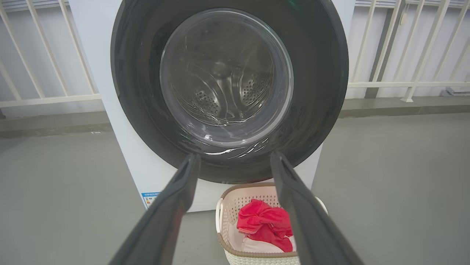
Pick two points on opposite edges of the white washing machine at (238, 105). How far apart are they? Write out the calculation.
Real span ≈ 54.1 cm
Edge pixels: (104, 105), (341, 105)
Apparent span = 341 − 104 = 237 px
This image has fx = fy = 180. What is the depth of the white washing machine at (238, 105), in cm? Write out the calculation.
Depth = focal length × real span / apparent span = 180 × 54.1 / 237 = 41.1 cm
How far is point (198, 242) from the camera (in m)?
0.55
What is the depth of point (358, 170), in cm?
79.1
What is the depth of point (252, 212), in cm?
43.3
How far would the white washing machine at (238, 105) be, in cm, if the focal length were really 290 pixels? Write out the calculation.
Depth = focal length × real span / apparent span = 290 × 54.1 / 237 = 66.2 cm
